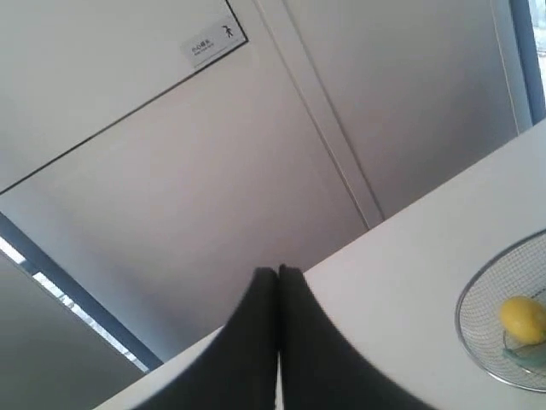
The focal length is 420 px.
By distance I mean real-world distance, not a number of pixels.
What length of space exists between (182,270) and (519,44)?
1.121 m

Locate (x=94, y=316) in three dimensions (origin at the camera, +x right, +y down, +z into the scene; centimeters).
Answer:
(-47.9, 35.1, 114.3)

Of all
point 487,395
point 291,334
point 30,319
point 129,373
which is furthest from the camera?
point 129,373

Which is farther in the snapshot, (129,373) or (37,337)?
(129,373)

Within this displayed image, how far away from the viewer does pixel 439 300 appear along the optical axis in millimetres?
672

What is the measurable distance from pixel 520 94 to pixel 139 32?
1074mm

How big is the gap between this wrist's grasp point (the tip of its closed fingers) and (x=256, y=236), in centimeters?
109.4

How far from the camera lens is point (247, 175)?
1127 millimetres

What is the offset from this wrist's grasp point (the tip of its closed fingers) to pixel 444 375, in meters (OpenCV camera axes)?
(0.235, 0.227, 0.461)

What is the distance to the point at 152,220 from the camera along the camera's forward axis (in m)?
1.099

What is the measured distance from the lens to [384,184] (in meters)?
1.269

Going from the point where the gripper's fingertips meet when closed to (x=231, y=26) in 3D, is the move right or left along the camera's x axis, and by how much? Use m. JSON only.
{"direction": "left", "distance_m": 0.093}

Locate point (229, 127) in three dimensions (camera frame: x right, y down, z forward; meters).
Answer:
(-0.105, -0.147, 1.059)

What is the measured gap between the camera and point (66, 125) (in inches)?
37.46

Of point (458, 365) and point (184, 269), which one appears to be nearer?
point (458, 365)

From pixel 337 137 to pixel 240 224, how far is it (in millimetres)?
361

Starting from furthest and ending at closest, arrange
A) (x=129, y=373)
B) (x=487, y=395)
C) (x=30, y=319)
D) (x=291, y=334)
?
1. (x=129, y=373)
2. (x=30, y=319)
3. (x=487, y=395)
4. (x=291, y=334)

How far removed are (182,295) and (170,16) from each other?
29.31 inches

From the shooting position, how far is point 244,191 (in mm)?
1141

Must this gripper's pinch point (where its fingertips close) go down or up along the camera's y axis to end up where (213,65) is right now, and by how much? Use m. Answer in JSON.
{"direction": "up", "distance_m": 0.315}

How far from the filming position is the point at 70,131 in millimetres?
959

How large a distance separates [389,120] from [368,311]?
2.051ft

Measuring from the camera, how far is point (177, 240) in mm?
1140

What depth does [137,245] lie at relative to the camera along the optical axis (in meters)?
1.115

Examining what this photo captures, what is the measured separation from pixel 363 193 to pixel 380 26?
46.4 cm

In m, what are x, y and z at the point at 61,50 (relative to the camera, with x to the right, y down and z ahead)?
(-0.439, -0.283, 0.888)

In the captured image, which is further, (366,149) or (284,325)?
(366,149)
